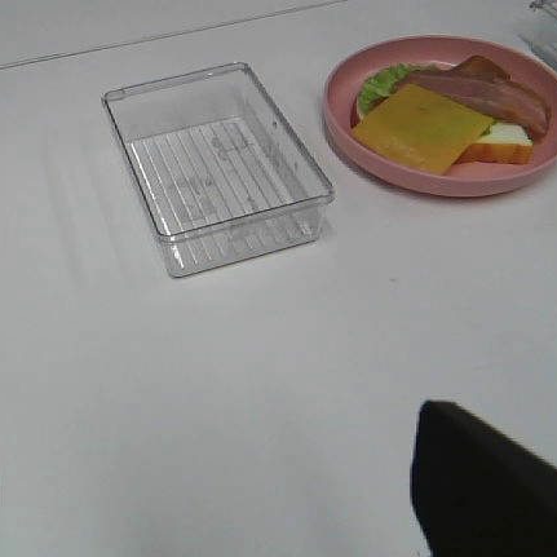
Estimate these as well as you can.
Input: Is the cheese at pixel (x=419, y=128) small enough across to fit a 4.3 in opening? Return JSON.
Output: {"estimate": true}
